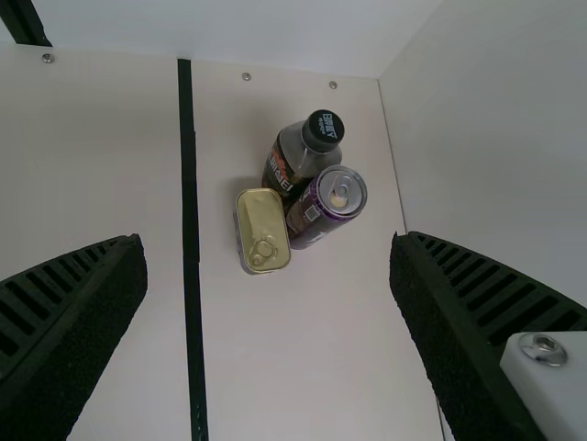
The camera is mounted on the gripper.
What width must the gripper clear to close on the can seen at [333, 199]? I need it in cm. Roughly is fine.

5

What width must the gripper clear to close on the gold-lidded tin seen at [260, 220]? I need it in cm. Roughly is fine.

6

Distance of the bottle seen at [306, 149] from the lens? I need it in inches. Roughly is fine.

15

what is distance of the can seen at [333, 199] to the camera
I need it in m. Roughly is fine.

0.35

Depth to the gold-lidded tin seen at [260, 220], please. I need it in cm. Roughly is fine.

43

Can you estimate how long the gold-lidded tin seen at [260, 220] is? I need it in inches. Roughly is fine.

4

